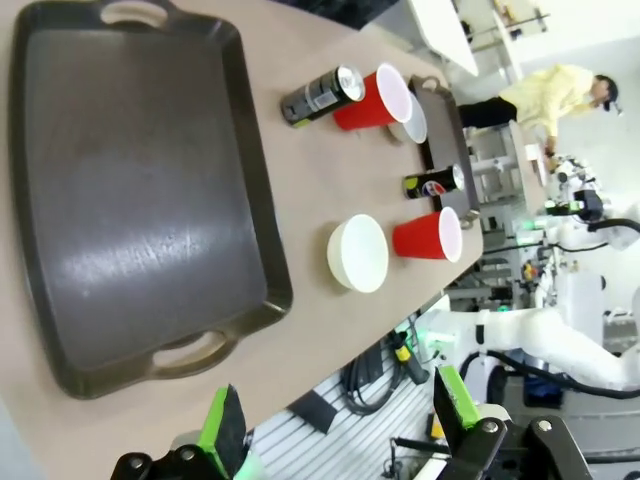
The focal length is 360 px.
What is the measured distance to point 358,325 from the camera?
1.978ft

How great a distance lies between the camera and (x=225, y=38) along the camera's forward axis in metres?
0.42

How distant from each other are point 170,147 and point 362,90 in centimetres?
27.1

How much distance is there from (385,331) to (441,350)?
55.1 cm

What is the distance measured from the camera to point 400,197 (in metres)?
0.75

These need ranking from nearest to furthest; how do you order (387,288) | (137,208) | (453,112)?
(137,208) → (387,288) → (453,112)

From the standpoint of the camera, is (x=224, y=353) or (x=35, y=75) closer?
(x=35, y=75)

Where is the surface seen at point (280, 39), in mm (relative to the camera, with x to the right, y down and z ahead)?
(-54, -353, 545)

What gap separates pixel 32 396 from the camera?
0.24 meters

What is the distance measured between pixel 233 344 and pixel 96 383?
0.16 metres

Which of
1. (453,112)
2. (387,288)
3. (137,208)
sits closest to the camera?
(137,208)

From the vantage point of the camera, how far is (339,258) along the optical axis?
0.52 metres

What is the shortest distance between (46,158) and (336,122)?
0.47 meters

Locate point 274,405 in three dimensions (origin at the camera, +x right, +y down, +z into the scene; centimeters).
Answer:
(-5.1, 21.2, 45.6)

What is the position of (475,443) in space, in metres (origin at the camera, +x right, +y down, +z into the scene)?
(0.043, 0.051, 0.079)

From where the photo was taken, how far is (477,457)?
7.4 cm

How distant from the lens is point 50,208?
0.897ft

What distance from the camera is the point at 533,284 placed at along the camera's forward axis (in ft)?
8.05

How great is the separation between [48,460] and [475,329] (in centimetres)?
110.5

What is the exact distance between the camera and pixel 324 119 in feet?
1.94

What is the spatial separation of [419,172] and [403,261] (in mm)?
243

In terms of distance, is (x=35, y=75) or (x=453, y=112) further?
(x=453, y=112)
